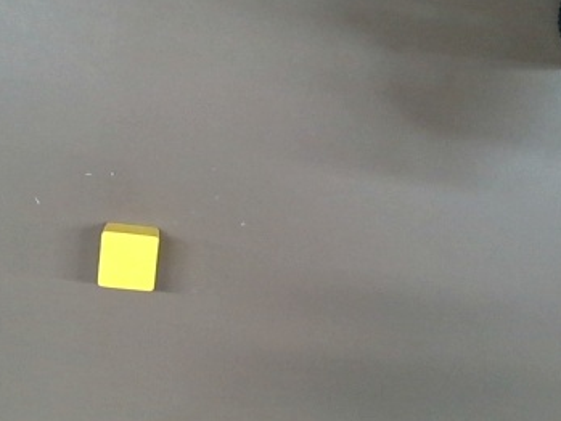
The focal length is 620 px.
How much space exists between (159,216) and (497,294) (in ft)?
1.117

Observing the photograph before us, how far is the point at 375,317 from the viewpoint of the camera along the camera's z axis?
2.050ft

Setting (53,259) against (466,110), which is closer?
(53,259)

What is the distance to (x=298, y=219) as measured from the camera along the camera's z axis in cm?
59.7

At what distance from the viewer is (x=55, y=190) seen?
0.554 meters

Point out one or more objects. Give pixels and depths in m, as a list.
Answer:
- block (129,257): 0.511 m

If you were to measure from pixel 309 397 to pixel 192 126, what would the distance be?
0.958 ft

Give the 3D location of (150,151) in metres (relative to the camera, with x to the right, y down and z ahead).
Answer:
(-0.120, -0.054, 0.564)

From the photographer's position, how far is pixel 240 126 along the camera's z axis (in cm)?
57.5

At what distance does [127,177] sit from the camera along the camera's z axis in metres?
0.564

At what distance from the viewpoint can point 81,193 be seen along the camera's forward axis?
0.559 m

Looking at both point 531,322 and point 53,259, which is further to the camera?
point 531,322

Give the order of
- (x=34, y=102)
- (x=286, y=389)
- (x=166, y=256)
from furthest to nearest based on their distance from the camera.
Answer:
(x=286, y=389)
(x=166, y=256)
(x=34, y=102)

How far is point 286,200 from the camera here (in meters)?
0.592

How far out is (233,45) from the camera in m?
0.563

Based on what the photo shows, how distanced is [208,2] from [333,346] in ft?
1.138

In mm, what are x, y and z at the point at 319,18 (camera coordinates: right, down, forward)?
(33, -173, 572)

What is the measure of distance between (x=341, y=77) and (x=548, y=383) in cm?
37.7
